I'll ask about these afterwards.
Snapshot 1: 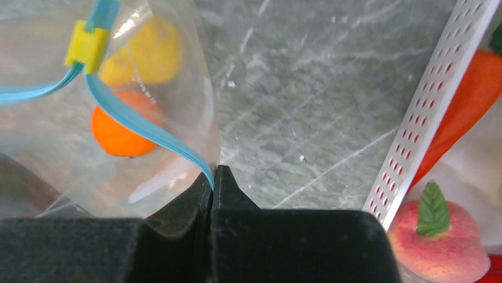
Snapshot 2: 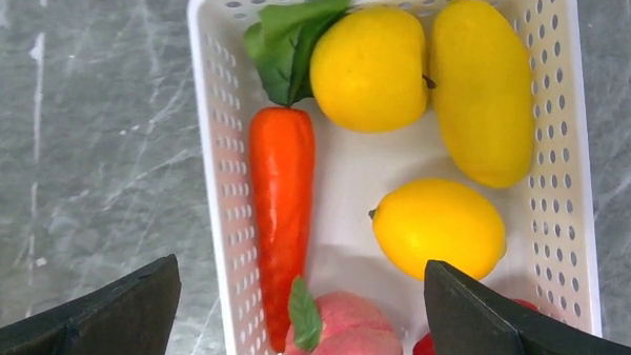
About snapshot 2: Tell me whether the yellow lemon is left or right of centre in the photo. right
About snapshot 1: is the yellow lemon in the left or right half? left
